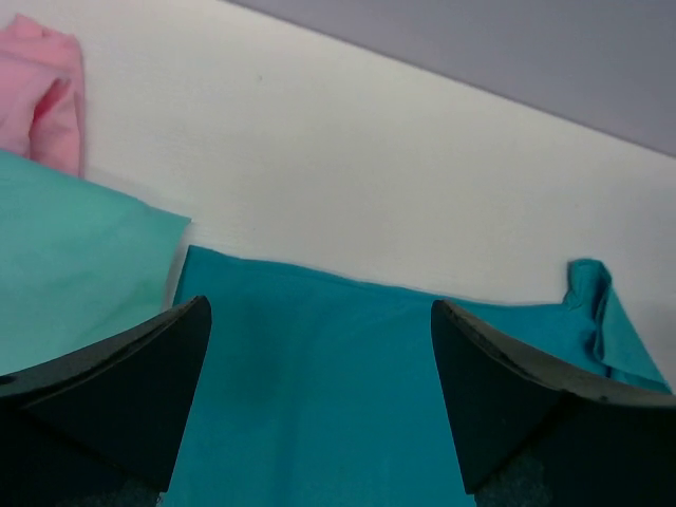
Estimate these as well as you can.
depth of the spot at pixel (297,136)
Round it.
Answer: 13 inches
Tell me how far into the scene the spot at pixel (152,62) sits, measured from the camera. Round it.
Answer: 12 inches
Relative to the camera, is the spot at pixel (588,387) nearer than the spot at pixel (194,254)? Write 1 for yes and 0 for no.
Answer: 1
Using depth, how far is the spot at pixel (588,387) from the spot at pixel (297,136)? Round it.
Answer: 12 inches
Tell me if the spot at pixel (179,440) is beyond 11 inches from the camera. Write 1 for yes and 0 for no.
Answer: 0
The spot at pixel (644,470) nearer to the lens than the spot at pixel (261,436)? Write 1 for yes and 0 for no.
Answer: 1
